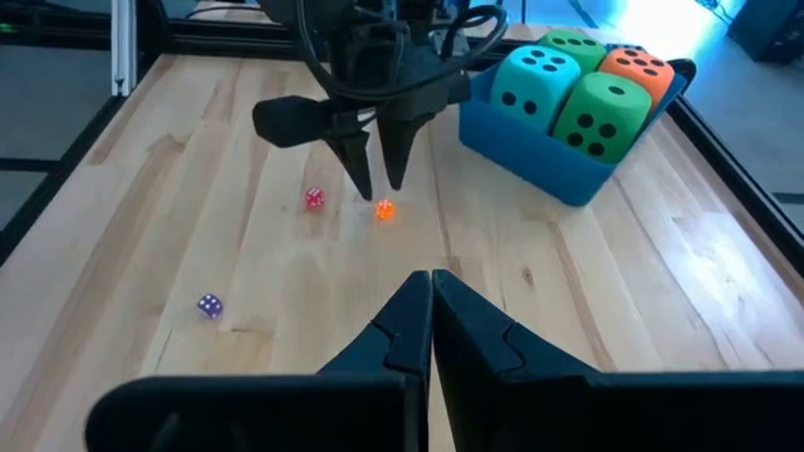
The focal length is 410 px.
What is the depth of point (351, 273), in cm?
35.7
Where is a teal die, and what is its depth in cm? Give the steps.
Pixel: (537, 75)
Opposite edges: (501, 64), (564, 99)
Apparent size = √((564 − 501)² + (99 − 64)²) = 72 px
Physical size ≈ 8.0 cm
Distance from the camera = focal length × physical size ÷ apparent size = 410 × 8.0 ÷ 72 = 45.6 cm
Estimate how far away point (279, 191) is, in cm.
41.5
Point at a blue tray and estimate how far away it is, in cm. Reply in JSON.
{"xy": [525, 151], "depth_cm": 43.3}
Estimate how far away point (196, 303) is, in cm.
32.5
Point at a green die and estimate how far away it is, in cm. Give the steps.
Pixel: (604, 113)
Opposite edges: (570, 97), (638, 132)
Apparent size = √((638 − 570)² + (132 − 97)²) = 76 px
Physical size ≈ 7.9 cm
Distance from the camera = focal length × physical size ÷ apparent size = 410 × 7.9 ÷ 76 = 42.6 cm
